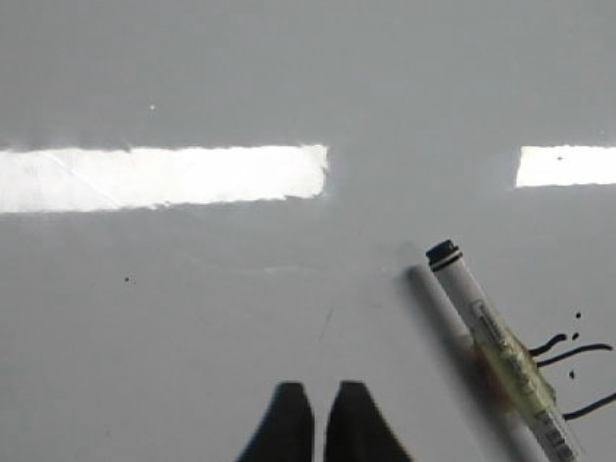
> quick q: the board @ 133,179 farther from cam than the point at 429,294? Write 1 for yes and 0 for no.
0
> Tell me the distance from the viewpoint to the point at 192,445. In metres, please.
0.25
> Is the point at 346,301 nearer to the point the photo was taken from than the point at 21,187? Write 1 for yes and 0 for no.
0
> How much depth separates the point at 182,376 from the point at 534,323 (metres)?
0.09
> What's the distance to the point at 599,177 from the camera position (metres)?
0.40
